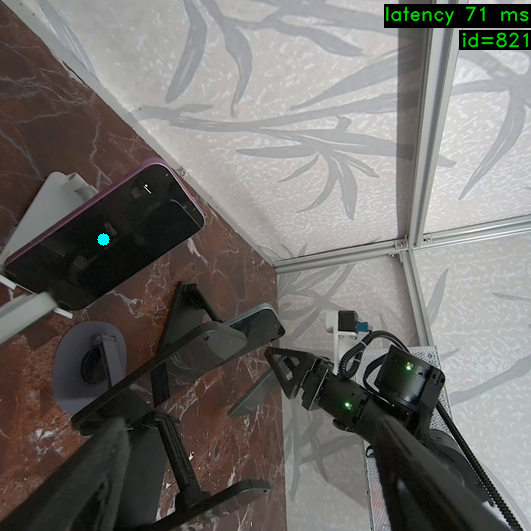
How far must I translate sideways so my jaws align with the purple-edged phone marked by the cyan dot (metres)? 0.112m left
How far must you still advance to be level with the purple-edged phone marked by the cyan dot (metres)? 0.156m
